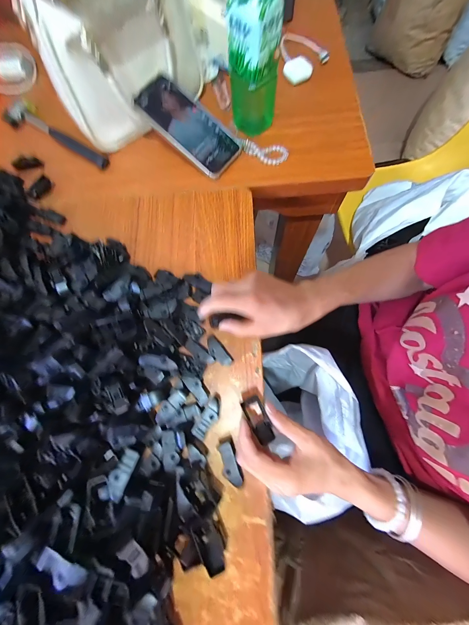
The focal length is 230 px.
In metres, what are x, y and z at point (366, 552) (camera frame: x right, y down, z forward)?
(0.203, 0.370, 0.361)

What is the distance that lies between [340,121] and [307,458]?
1.684 ft

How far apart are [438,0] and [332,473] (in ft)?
5.737

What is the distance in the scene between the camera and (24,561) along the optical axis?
0.712 ft

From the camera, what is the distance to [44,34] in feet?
0.935

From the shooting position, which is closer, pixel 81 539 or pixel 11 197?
pixel 81 539

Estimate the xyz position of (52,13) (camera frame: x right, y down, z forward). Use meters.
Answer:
(-0.208, -0.342, 0.269)

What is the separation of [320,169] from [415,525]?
1.602 ft

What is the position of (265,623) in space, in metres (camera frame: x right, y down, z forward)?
(0.032, 0.319, 0.241)

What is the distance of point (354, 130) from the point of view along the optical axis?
40.2 centimetres

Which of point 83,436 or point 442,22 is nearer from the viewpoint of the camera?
point 83,436

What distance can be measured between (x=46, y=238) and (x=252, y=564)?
520 millimetres

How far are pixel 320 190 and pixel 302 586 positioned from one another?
603mm

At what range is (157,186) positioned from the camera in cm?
40.5

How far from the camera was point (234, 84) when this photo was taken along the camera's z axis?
36.6 centimetres

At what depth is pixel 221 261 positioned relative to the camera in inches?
13.91

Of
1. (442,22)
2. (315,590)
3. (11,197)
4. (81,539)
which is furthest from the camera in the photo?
(442,22)

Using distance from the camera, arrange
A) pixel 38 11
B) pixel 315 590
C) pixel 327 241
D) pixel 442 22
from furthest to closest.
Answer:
pixel 442 22 > pixel 327 241 > pixel 315 590 > pixel 38 11

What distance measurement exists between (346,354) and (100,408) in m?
0.344

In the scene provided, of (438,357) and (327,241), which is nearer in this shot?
(438,357)

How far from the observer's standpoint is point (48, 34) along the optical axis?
0.932ft

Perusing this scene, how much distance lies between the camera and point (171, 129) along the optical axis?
1.185 feet

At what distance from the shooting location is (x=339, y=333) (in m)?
0.371
